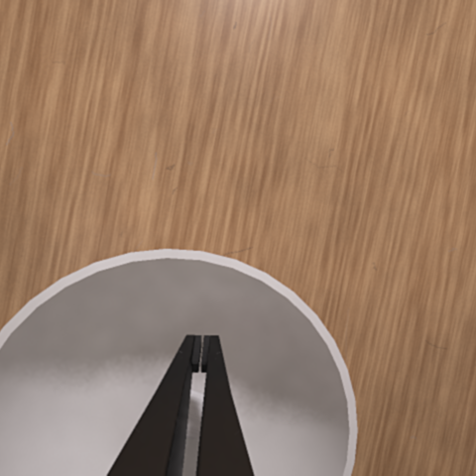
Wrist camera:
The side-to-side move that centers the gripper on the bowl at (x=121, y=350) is 36 mm to the left.
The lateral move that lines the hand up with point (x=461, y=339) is 125 mm to the right.
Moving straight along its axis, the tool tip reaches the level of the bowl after 16 mm.
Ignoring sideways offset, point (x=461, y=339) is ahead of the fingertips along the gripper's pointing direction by 40 mm.
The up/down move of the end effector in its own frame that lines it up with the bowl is 19 mm down.
